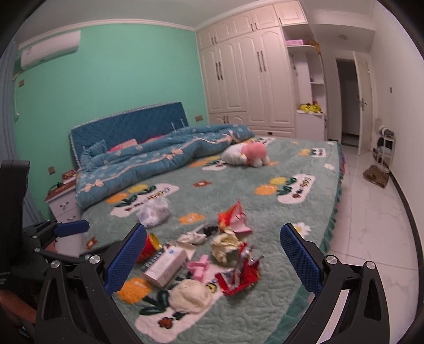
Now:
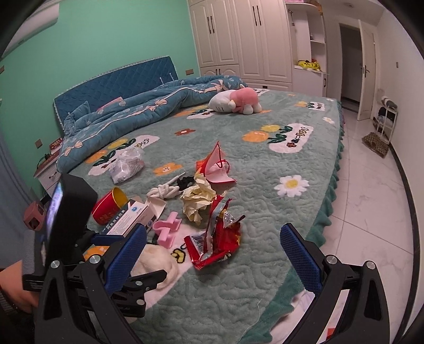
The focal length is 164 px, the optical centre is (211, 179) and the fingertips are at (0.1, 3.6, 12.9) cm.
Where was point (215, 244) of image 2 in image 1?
[242, 278]
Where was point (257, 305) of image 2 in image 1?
[274, 317]
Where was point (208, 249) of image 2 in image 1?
[236, 281]
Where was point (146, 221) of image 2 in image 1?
[181, 262]
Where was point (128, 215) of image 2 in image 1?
[166, 256]
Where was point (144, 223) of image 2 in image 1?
[179, 263]
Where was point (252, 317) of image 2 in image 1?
[271, 326]
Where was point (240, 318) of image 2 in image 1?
[262, 327]
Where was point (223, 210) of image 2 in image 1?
[248, 253]
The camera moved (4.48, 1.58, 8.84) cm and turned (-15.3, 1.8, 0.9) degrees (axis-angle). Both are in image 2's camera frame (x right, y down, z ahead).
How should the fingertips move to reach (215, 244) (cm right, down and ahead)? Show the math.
Match in image 1: (242, 278)
Lens distortion: too large to triangulate
Depth by eye ≈ 21.1 cm
Right of the camera ≈ 0.5 cm
Down from the camera ≈ 8.9 cm
Offset = (right, down, depth) - fingertips = (0.5, 8.9, 21.1) - (0.1, 3.6, 12.9) = (0.4, 5.3, 8.2) cm
Would the fingertips close on that exact spot? no
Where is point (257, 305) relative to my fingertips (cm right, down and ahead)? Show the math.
Match in image 1: (274, 317)
Lens distortion: too large to triangulate
Depth by eye ≈ 15.1 cm
Right of the camera ≈ 5.6 cm
Down from the camera ≈ 15.5 cm
Offset = (right, down, depth) - fingertips = (5.6, 15.5, 15.1) - (0.1, 3.6, 12.9) = (5.5, 11.9, 2.2) cm
Would the fingertips close on that exact spot? no
